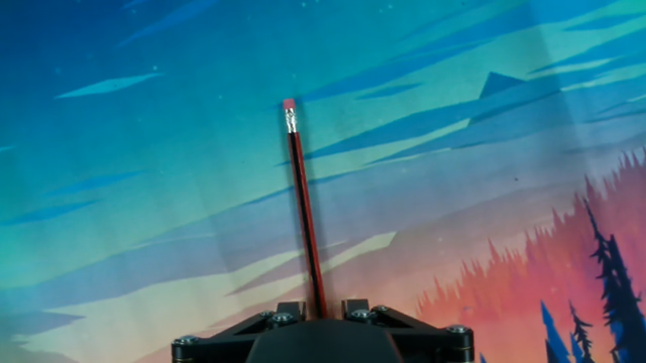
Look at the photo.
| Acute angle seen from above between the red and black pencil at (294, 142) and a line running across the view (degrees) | 81 |
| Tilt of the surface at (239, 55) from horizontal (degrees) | 0 |
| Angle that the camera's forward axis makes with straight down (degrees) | 4 |
